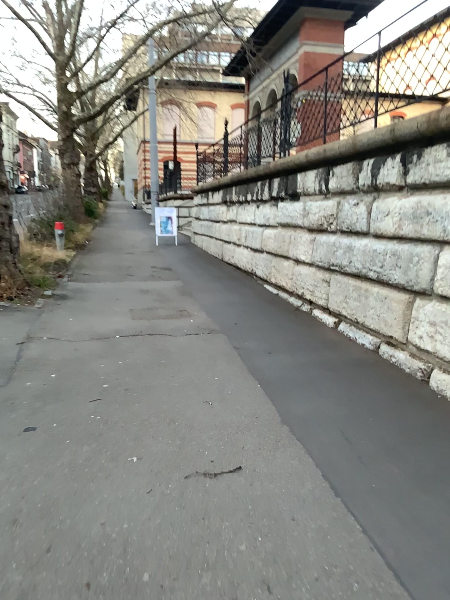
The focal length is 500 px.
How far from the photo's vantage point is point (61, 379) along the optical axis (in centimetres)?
402

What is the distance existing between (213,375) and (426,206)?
2.29 metres

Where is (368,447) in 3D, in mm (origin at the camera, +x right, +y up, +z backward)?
(856, -918, -2971)

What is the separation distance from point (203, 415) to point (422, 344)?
200 centimetres

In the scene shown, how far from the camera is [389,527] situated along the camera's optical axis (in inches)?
89.5

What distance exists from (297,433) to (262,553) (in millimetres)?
1114

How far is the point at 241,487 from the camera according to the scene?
2592 millimetres

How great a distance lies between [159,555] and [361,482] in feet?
3.68

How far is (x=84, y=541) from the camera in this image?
219 cm

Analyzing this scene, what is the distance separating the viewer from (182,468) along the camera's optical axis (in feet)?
9.08

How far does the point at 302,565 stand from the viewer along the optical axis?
2.05 metres

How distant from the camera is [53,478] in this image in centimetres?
268

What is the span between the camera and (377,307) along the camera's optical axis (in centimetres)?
483

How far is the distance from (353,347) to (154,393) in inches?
86.2

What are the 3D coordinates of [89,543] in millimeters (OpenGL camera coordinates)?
(-588, -1090, -2174)

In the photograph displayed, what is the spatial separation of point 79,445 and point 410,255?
10.2 ft

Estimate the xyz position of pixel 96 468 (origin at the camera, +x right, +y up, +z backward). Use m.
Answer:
(-0.71, -0.97, -2.77)

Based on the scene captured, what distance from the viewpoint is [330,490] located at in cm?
256

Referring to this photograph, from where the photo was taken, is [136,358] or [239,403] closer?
[239,403]
